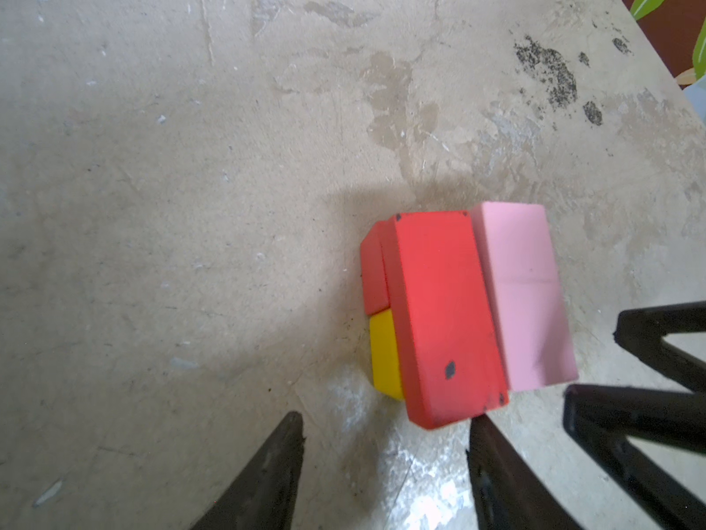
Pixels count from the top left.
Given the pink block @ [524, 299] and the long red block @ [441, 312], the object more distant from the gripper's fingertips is the pink block.
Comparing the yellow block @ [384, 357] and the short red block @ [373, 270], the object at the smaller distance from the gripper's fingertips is the yellow block.
